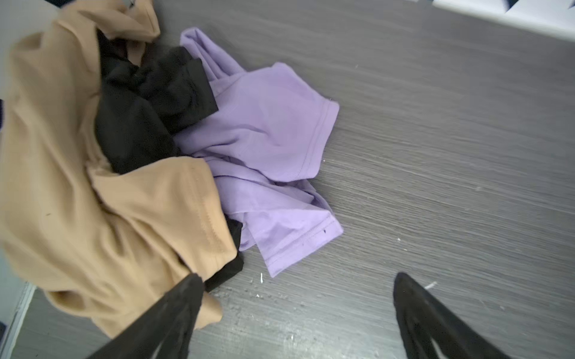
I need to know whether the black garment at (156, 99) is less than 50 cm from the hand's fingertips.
Yes.
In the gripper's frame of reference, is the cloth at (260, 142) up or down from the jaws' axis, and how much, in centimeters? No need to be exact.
Up: 2 cm.
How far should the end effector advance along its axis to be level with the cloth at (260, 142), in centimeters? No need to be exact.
~13 cm.
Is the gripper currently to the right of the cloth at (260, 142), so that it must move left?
Yes.
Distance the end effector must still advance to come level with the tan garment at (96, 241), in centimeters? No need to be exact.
~4 cm.
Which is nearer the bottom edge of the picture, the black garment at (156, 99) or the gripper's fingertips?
The gripper's fingertips.
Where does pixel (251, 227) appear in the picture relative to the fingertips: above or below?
Above.
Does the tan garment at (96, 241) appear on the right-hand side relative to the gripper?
No.
